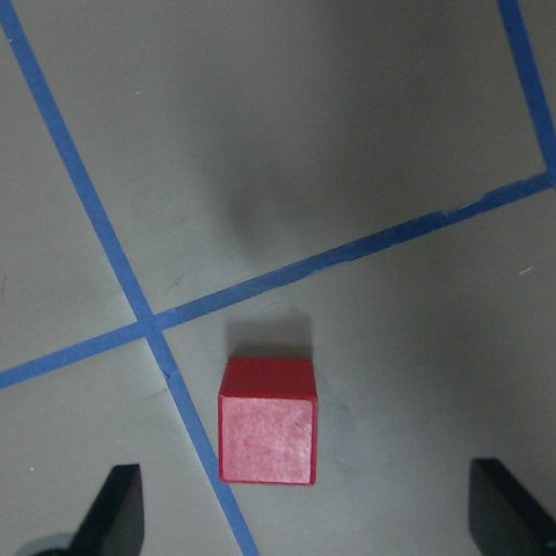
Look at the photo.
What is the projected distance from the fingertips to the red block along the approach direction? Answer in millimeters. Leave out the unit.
103
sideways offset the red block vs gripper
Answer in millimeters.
9 left
